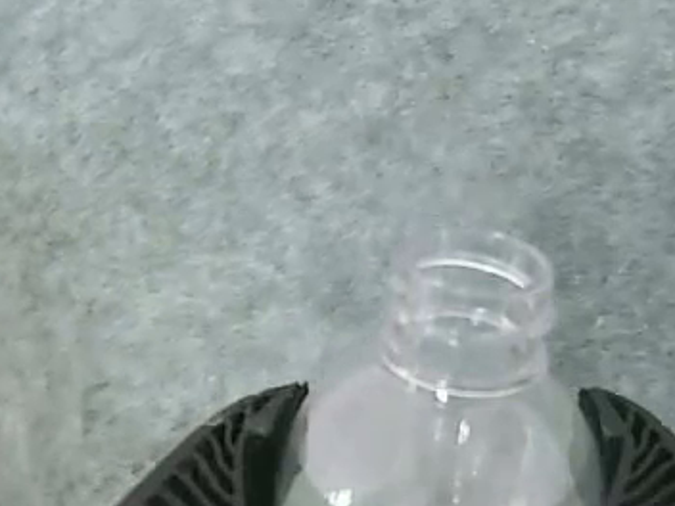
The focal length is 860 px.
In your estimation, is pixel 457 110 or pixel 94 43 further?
pixel 94 43

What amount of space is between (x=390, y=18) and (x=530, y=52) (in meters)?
0.048

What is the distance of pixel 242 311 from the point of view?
25.4 centimetres

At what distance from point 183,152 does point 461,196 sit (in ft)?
0.302

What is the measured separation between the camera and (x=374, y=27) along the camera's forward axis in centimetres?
28.0

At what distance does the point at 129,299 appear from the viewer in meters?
0.266

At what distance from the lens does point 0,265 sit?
0.285 meters

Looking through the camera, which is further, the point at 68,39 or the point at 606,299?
the point at 68,39

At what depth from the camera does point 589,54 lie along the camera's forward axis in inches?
9.96

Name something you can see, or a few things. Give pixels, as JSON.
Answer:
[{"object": "open-necked bottle", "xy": [470, 294]}]

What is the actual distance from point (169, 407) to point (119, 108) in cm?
10.6

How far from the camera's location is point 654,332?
0.215 meters

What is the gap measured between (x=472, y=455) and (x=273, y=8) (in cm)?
20.5

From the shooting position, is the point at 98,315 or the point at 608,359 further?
the point at 98,315

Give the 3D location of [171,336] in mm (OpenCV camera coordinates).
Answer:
(-47, 24, 257)

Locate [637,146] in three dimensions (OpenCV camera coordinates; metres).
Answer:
(0.084, -0.030, 0.237)

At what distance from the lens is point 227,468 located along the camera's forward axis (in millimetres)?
116

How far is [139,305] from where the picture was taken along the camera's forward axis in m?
0.265
